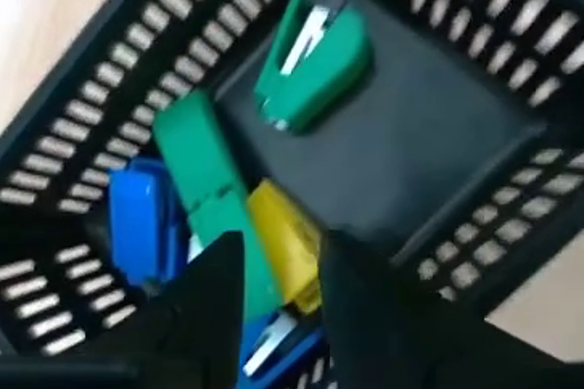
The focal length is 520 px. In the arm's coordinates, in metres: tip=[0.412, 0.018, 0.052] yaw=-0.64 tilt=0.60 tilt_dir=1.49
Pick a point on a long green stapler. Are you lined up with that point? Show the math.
Long green stapler: pixel (198, 179)
Going straight down, the gripper lands at: (313, 251)
Gap right in the picture: about -0.033 m
Gap up in the picture: about 0.021 m
Picture right, in the arm's axes = (cos(yaw), sin(yaw)) = (cos(-0.64), sin(-0.64)) = (0.802, -0.597)
Picture up, in the arm's axes = (-sin(yaw), cos(yaw)) = (0.597, 0.802)
Move = gap right * picture right + gap up * picture up = -0.033 * (0.802, -0.597) + 0.021 * (0.597, 0.802) = (-0.014, 0.037) m
Target = tip + move = (0.412, 0.018) + (-0.014, 0.037) = (0.398, 0.055) m
Length of the move = sqrt((-0.014)^2 + 0.037^2) = 0.040 m
Lined up (within 0.02 m)? 0.040 >= 0.02, so no
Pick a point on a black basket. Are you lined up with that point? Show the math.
Black basket: pixel (485, 15)
Going straight down, the gripper lands at: (313, 251)
Gap right in the picture: about 0.046 m
Gap up in the picture: about 0.057 m
Picture right, in the arm's axes = (cos(yaw), sin(yaw)) = (cos(-0.64), sin(-0.64)) = (0.802, -0.597)
Picture up, in the arm's axes = (-sin(yaw), cos(yaw)) = (0.597, 0.802)
Move = gap right * picture right + gap up * picture up = 0.046 * (0.802, -0.597) + 0.057 * (0.597, 0.802) = (0.071, 0.018) m
Target = tip + move = (0.412, 0.018) + (0.071, 0.018) = (0.483, 0.036) m
Length of the move = sqrt(0.071^2 + 0.018^2) = 0.073 m
Lined up (within 0.02 m)? 0.073 >= 0.02, so no
